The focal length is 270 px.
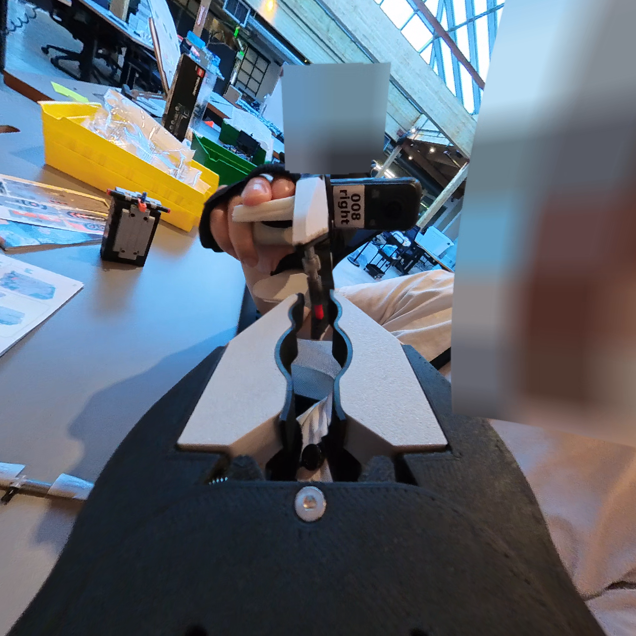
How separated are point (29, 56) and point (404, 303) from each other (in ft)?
15.839

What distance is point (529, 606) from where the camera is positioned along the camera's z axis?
3.9 centimetres

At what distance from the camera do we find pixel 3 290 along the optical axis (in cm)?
29.6

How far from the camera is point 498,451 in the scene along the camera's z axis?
0.204ft

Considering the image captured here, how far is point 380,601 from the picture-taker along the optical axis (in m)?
0.040

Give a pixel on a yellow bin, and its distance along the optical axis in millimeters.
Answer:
[103, 151], 498 millimeters

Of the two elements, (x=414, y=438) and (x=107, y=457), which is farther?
(x=107, y=457)

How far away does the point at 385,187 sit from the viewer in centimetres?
23.4

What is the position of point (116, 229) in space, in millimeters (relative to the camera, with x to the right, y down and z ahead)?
(-293, -129, 387)

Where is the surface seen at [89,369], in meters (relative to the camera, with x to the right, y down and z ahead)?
(-0.247, 0.055, 0.289)

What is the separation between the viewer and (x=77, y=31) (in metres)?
3.081

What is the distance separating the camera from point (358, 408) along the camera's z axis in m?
0.072

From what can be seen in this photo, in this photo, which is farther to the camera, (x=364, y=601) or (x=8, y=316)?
(x=8, y=316)

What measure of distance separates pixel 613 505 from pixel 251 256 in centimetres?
34.5

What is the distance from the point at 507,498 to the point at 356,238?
149.4cm

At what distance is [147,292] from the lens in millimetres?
418

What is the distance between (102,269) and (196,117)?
3.477 ft

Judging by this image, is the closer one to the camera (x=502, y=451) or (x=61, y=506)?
(x=502, y=451)

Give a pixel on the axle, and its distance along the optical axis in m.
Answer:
(311, 265), 0.132 m
